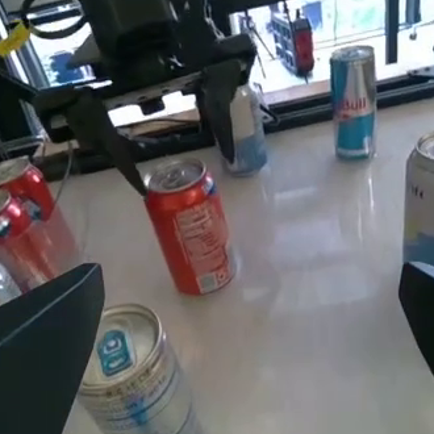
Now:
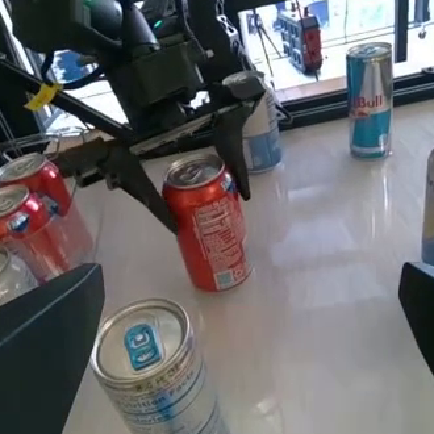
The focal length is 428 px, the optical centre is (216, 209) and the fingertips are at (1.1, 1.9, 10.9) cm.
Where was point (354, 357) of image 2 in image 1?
[340, 358]
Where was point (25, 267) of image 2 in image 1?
[5, 273]
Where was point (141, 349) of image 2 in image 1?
[113, 355]
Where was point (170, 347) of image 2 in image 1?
[142, 352]
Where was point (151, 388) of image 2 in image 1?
[122, 394]
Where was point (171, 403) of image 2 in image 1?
[143, 408]
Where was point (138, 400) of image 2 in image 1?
[109, 406]
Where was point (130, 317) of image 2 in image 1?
[104, 323]
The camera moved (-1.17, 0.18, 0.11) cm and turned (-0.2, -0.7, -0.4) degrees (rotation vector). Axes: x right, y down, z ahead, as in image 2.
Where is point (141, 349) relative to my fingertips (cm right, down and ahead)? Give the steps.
Same point in image 1: (113, 355)
Lens distortion: small
Without the rotation = (113, 355) rotated by (0.2, 0.7, 0.4) degrees = (118, 352)
Parallax in x = 118 − 141 = -23 px
Pixels from centre = 118 − 216 = -98 px
Depth = (focal length × move right − pixels from centre × move ahead) ÷ parallax = (428 × (-1.17) − (-98) × 0.11) ÷ (-23) = (-500.76 − (-10.78)) ÷ (-23) = -489.98 ÷ (-23) = 21.3 cm
Right of the camera = (x − centre x) × depth ÷ focal length = (141 − 216) × 21.3 ÷ 428 = -3.7 cm
Down from the camera = (y − centre y) × depth ÷ focal length = (349 − 209) × 21.3 ÷ 428 = 7.0 cm
From the fingertips = (right, down, depth) − fingertips = (-3.7, 7.0, 21.3) − (1.1, 1.9, 10.9) = (-4.8, 5.1, 10.4) cm
Between the fingers? no
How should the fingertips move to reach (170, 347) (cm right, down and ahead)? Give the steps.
Same point in image 1: (142, 352)
Lens distortion: small
Without the rotation = (142, 352) rotated by (0.2, 0.7, 0.4) degrees = (146, 350)
Parallax in x = 146 − 170 = -24 px
Pixels from centre = 146 − 216 = -70 px
Depth = (focal length × move right − pixels from centre × move ahead) ÷ parallax = (428 × (-1.17) − (-70) × 0.11) ÷ (-24) = (-500.76 − (-7.7)) ÷ (-24) = -493.06 ÷ (-24) = 20.5 cm
Right of the camera = (x − centre x) × depth ÷ focal length = (170 − 216) × 20.5 ÷ 428 = -2.2 cm
Down from the camera = (y − centre y) × depth ÷ focal length = (347 − 209) × 20.5 ÷ 428 = 6.6 cm
From the fingertips = (right, down, depth) − fingertips = (-2.2, 6.6, 20.5) − (1.1, 1.9, 10.9) = (-3.3, 4.7, 9.6) cm
Between the fingers? no
